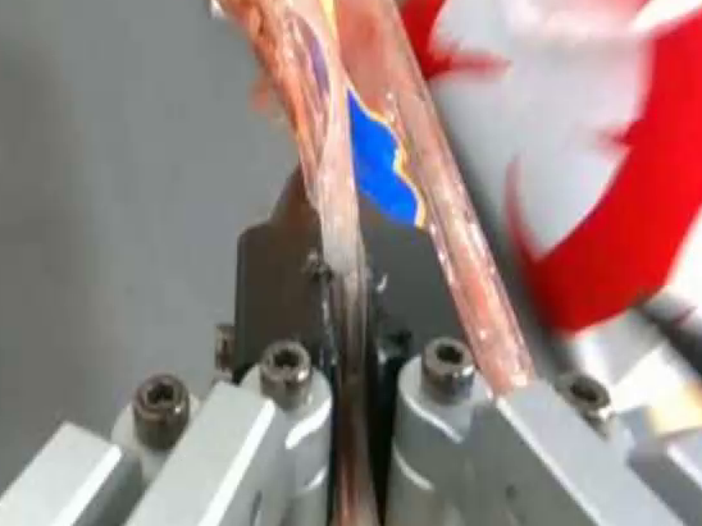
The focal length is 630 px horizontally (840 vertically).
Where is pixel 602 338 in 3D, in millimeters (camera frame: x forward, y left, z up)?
(417, -156, -35)

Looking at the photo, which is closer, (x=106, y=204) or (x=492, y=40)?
(x=106, y=204)

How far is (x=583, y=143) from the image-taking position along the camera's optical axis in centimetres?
39.7

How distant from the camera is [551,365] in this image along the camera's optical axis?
43.0cm

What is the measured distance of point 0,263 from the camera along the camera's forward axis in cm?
21.3

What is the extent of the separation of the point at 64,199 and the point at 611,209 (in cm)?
31.1

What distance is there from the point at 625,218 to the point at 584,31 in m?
0.087

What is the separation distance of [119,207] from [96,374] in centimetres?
6.5

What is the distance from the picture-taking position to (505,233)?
0.454m

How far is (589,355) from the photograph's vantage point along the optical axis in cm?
42.5

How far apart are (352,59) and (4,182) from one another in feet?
0.506

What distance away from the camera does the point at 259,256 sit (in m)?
0.116

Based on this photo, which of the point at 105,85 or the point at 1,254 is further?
the point at 105,85

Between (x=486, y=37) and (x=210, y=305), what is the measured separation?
0.272m

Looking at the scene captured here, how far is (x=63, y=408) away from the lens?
0.206m

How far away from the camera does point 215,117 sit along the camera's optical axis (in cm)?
33.3

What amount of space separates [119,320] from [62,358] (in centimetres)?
2.8

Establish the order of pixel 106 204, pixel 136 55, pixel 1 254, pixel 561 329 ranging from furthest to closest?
pixel 561 329
pixel 136 55
pixel 106 204
pixel 1 254

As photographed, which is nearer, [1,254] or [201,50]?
[1,254]

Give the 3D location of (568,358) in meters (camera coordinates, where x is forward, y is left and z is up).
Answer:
(0.433, -0.140, -0.046)

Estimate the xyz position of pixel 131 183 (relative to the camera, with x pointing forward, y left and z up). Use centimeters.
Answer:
(27.2, 10.0, 2.7)

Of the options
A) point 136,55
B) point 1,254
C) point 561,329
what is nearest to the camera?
point 1,254

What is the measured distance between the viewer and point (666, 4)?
35.1cm
